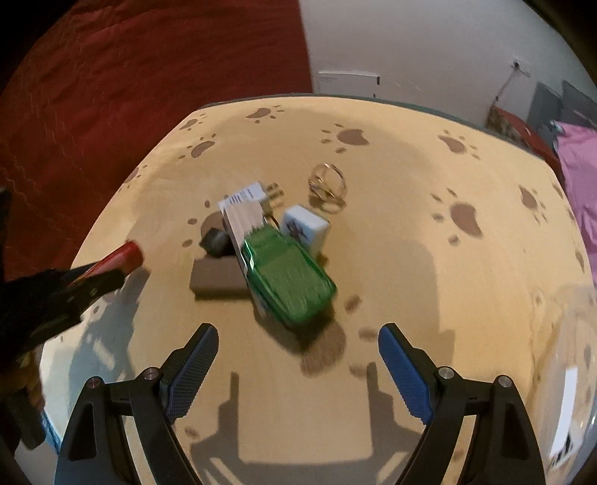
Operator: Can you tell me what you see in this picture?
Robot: A pile of small objects, including a green one, and a gold-coloured wire-like item sit on a yellowish surface with brown paw prints, with black gripper fingers in the foreground.
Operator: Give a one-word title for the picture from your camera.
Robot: Clutter
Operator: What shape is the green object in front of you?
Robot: It is a rectangular block with rounded corners.
Operator: What's the distance from my viewpoint to the green case at pixel (289,283)?
Robot: roughly 5 inches
Operator: Not the pixel distance, the real one: how far is point (387,116) from point (214,90)?
Robot: roughly 19 inches
